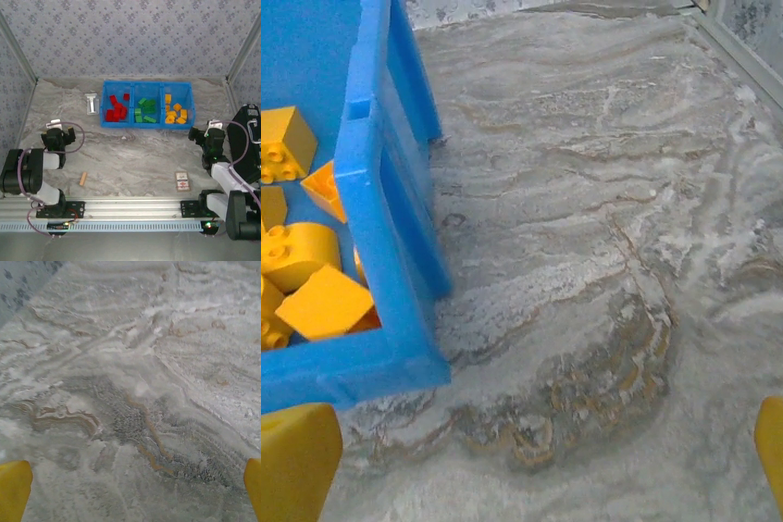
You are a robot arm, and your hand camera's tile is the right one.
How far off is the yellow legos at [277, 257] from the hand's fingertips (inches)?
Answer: 7.5 inches
